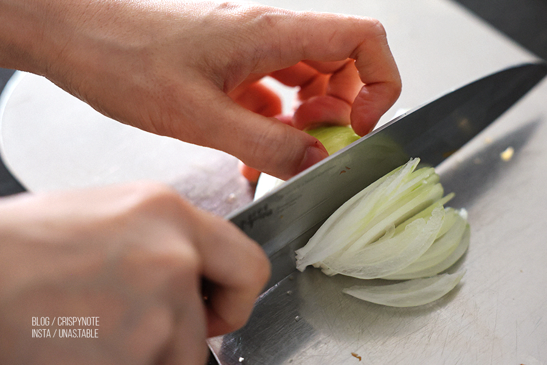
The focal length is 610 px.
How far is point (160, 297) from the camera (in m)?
0.174
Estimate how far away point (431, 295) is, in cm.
26.0
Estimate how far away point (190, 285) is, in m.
0.178
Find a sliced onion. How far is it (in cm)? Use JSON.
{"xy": [393, 234], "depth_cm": 26.8}
